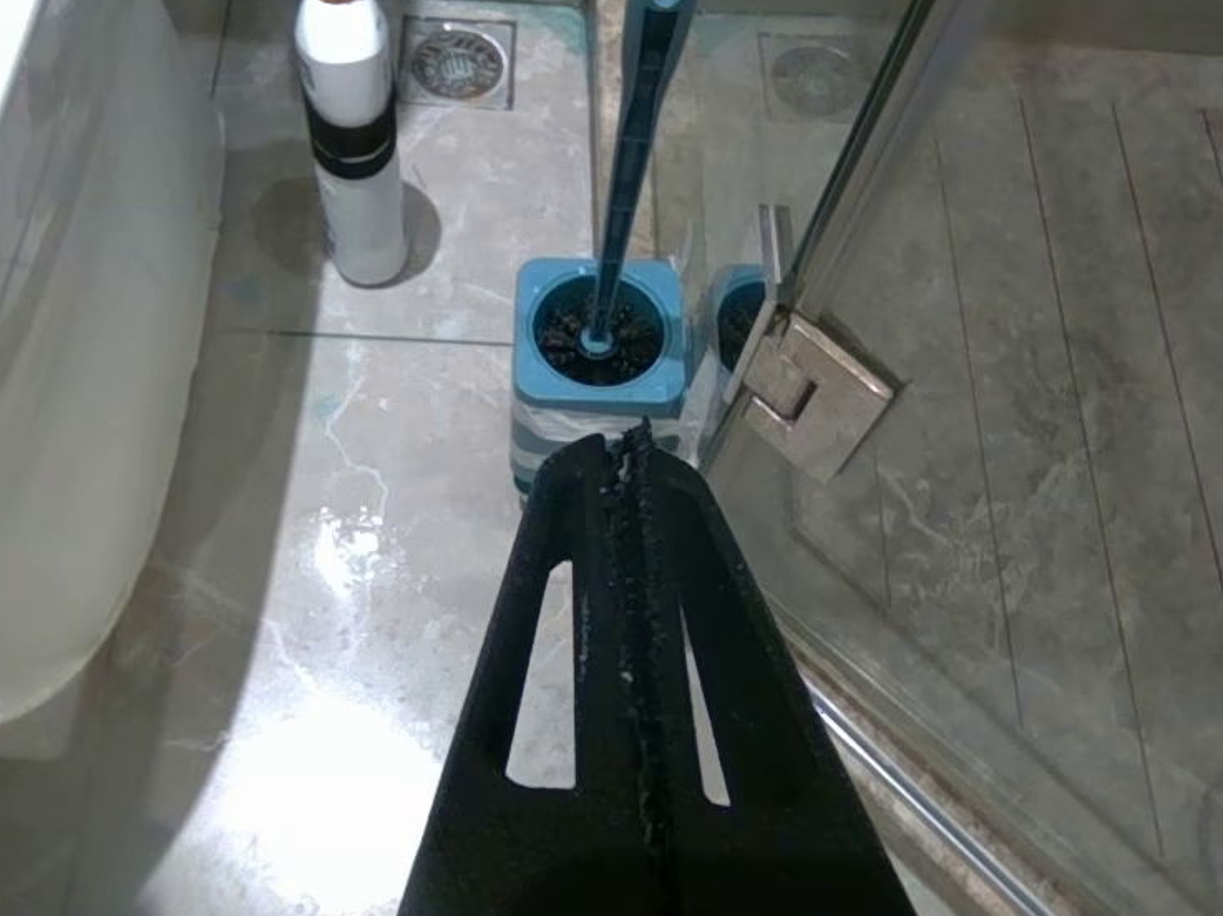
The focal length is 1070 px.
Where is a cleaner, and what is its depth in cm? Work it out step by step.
Pixel: (341, 32)
Endpoints: (306, 112), (392, 103)
Size in pixels = √((392 − 306)² + (112 − 103)²) = 86 px
Physical size ≈ 5.6 cm
Depth = focal length × physical size ÷ size in pixels = 1070 × 5.6 ÷ 86 = 69.7 cm
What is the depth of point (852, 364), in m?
0.448
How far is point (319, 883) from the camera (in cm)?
66.6
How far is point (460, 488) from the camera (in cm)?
77.9
